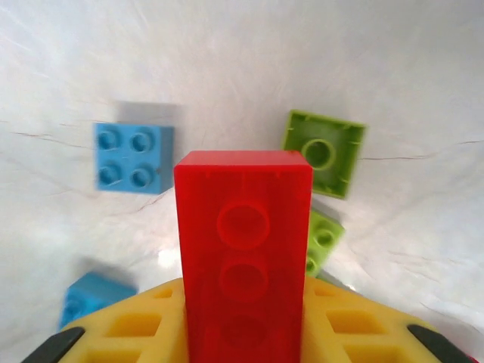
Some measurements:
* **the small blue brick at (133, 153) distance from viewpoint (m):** 0.135
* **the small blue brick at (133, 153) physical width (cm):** 3.4
